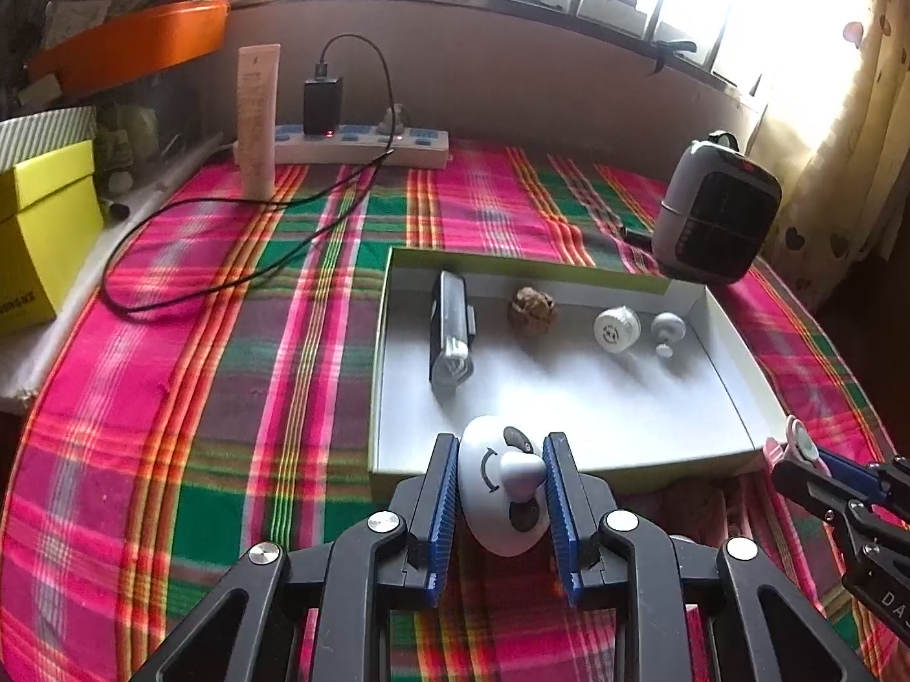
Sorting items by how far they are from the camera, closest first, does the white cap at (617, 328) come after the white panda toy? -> yes
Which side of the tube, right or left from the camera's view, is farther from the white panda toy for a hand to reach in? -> left
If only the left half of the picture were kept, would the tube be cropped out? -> no
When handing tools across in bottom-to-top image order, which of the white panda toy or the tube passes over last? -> the tube
